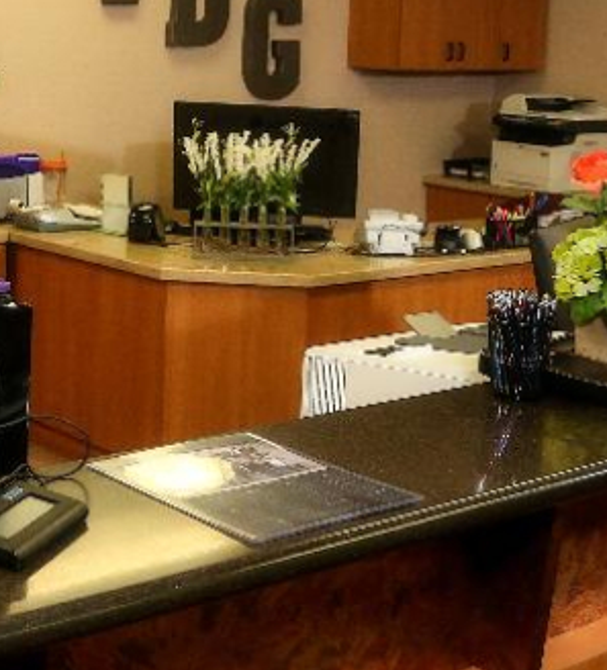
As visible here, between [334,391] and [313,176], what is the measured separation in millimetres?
1940

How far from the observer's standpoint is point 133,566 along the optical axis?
71.6 inches

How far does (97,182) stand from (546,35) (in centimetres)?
276

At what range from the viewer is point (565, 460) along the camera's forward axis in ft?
7.74

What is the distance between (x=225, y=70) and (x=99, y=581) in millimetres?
5493

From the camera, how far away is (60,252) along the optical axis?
548 cm

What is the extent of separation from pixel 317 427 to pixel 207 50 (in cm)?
470

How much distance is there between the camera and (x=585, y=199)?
2.97 meters

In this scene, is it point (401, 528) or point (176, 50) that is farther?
point (176, 50)

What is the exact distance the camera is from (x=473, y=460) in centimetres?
235

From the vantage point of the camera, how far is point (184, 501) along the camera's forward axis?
208 centimetres

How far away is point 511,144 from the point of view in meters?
7.53

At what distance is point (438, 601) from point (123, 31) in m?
4.66

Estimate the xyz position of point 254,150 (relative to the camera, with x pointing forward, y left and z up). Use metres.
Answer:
(5.42, 0.18, 0.67)

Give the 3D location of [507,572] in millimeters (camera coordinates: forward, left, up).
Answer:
(2354, -309, -359)

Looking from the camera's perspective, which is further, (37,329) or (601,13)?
(601,13)

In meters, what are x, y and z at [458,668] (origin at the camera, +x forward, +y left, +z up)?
(2.41, -0.24, -0.52)

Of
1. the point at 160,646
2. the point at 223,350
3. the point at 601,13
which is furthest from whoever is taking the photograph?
the point at 601,13

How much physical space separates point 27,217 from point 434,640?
145 inches

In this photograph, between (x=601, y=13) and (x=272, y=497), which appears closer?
(x=272, y=497)

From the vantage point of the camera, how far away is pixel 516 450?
2418mm

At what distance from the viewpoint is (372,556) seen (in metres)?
2.04

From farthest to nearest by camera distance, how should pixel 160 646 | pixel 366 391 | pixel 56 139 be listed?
pixel 56 139, pixel 366 391, pixel 160 646
